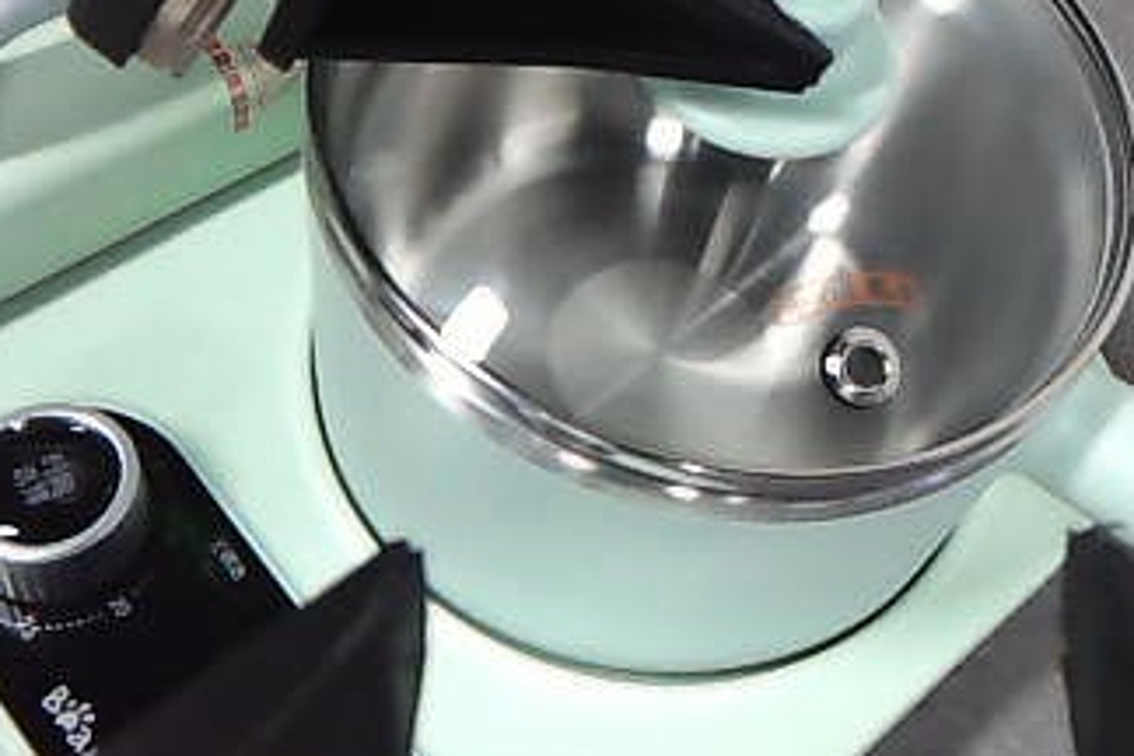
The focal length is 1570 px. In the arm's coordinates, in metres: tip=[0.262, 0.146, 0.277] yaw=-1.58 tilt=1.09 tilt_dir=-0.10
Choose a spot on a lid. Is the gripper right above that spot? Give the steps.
Lid: pixel (750, 197)
Where the gripper would land: below the picture
Gap right in the picture ≈ 0.024 m
Gap up in the picture ≈ 0.150 m
Picture right, in the arm's axes = (cos(yaw), sin(yaw)) = (cos(-1.58), sin(-1.58)) = (-0.009, -1.000)
Picture up, in the arm's axes = (-sin(yaw), cos(yaw)) = (1.000, -0.009)
Move = gap right × picture right + gap up × picture up = 0.024 × (-0.009, -1.000) + 0.150 × (1.000, -0.009) = (0.150, -0.025) m
New position = tip + move = (0.262, 0.146) + (0.150, -0.025) = (0.412, 0.121) m
Distance to move = √(0.150² + (-0.025)²) = 0.152 m
Lined up (within 0.02 m)? 0.152 ≥ 0.02, so no
